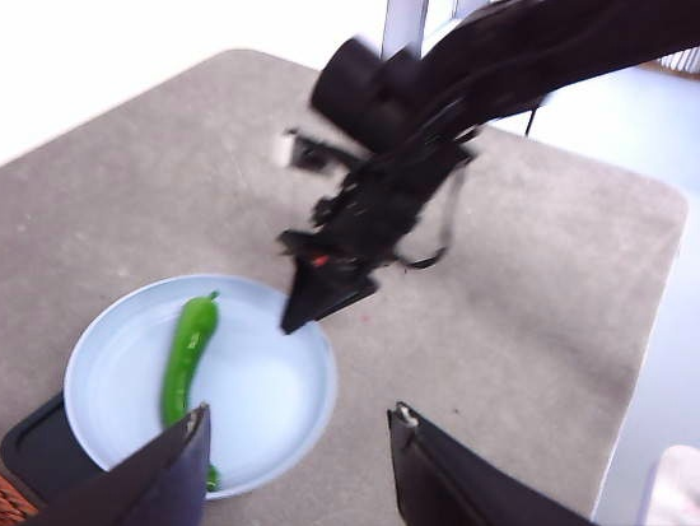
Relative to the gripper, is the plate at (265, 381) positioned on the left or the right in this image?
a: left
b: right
a: left
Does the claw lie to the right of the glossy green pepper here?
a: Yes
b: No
a: Yes
